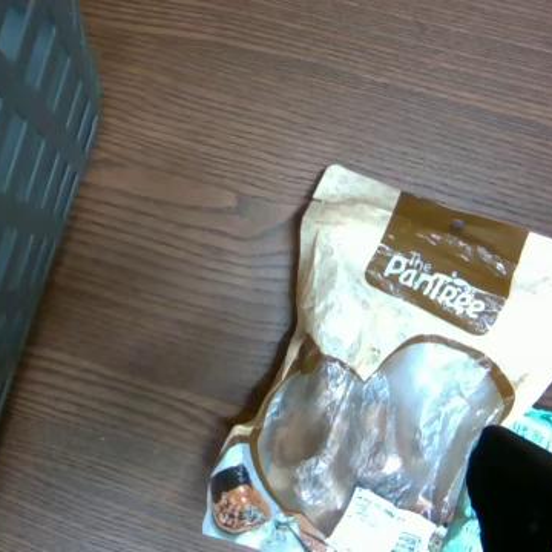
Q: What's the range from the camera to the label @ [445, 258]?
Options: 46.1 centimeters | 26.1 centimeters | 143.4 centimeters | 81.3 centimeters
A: 26.1 centimeters
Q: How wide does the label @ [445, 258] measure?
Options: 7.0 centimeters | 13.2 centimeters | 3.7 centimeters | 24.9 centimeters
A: 7.0 centimeters
